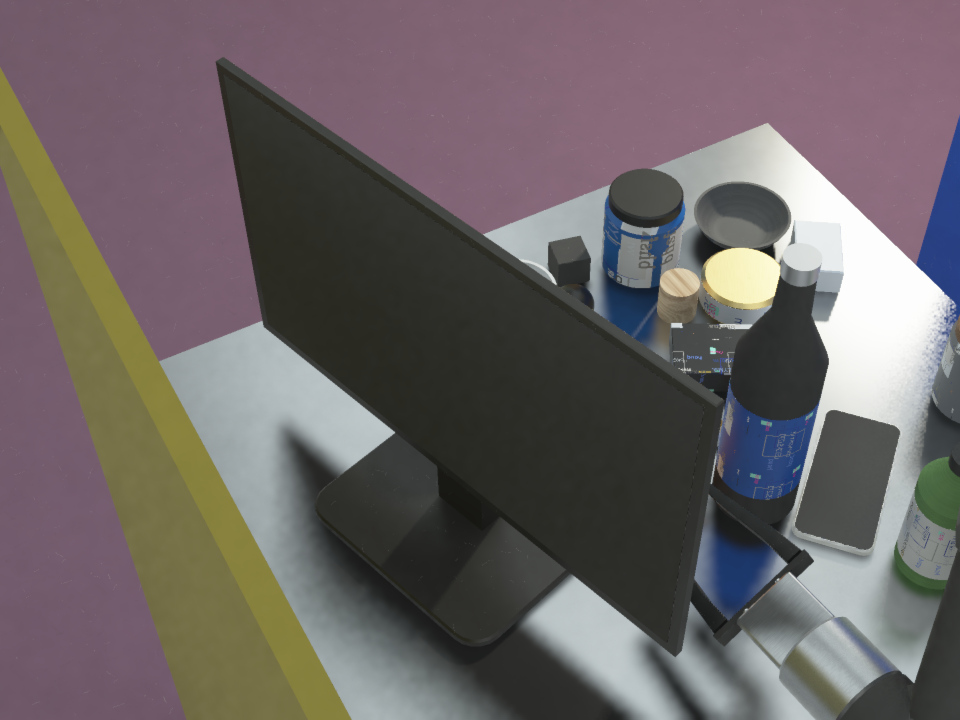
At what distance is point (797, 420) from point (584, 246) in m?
0.37

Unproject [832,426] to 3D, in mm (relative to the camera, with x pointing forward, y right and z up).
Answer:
(1410, 329, -62)

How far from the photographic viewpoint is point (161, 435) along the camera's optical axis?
911 millimetres

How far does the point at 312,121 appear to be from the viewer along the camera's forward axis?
113.1 centimetres

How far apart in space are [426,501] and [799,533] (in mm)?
332

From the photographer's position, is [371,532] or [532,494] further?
[371,532]

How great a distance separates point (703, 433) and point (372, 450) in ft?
1.61

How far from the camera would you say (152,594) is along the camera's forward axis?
1608 mm

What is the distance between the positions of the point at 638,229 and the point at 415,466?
0.33 m

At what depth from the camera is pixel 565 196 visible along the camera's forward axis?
2.67 metres

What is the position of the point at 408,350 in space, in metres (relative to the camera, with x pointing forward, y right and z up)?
(1.217, -0.058, 0.008)

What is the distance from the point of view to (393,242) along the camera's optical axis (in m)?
1.13

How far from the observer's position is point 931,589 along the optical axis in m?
1.30

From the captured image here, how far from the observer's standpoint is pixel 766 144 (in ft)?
5.53

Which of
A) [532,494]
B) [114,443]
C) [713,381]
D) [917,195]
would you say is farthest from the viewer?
[917,195]

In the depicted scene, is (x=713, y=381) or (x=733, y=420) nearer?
(x=733, y=420)

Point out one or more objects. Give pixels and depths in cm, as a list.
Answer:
- bowl [742, 215]: 160.4 cm
- box [705, 351]: 144.8 cm

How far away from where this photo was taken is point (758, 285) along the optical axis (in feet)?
4.90
